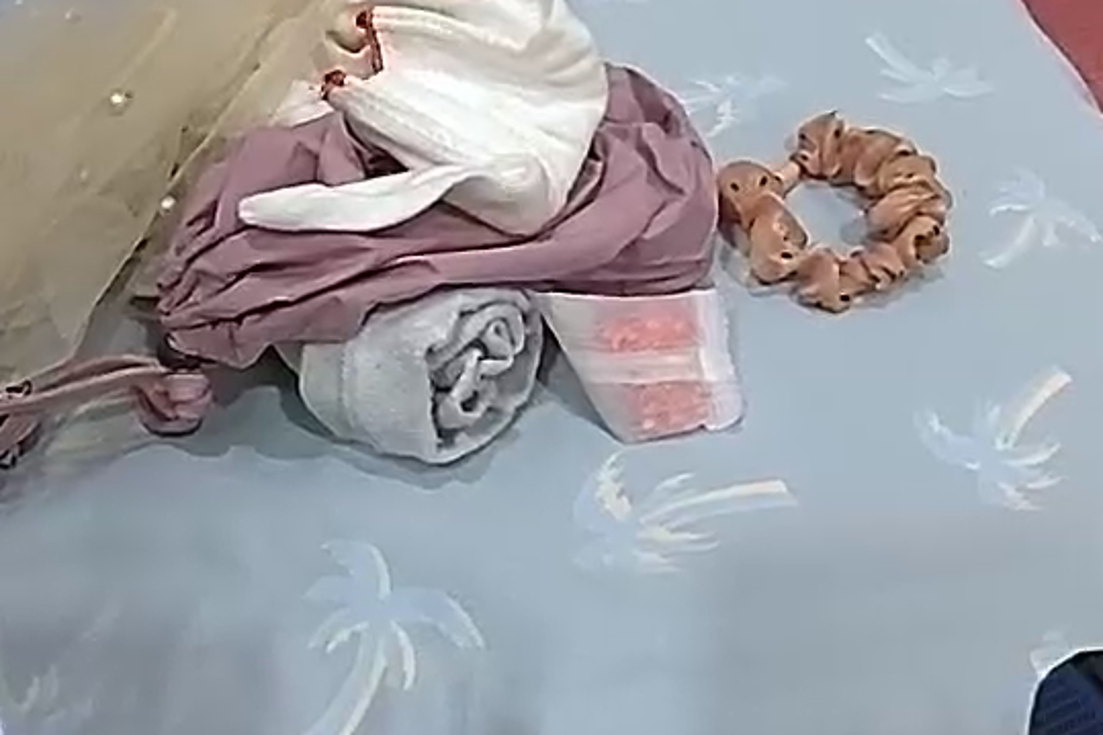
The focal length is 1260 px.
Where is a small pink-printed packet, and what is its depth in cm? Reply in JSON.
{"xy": [659, 369], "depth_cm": 31.4}
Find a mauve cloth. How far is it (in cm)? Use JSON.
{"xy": [451, 242], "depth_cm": 29.5}
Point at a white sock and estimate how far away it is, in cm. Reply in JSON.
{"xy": [492, 109], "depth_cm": 32.0}
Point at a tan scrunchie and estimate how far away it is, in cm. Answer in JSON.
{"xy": [833, 211], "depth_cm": 38.2}
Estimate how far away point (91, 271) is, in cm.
29.7
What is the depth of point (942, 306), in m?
0.35
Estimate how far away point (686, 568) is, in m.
0.29
